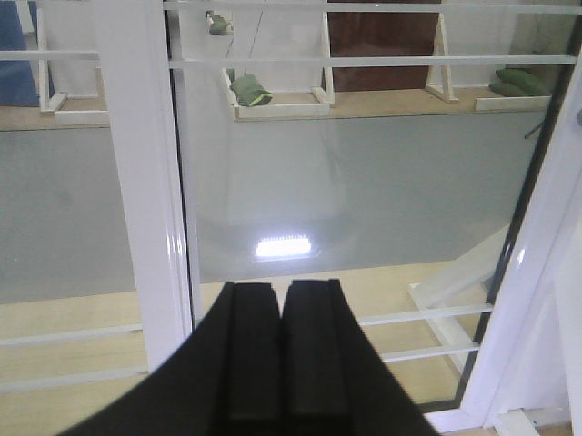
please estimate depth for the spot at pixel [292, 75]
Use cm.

About 53.9 cm.

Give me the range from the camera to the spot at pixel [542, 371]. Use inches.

About 36.4 in.

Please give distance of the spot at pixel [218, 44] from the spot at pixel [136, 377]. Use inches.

About 24.0 in.

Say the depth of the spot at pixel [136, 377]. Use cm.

About 80.6 cm.

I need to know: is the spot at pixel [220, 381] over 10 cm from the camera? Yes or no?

No.

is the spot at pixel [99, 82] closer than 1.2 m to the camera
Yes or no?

Yes.

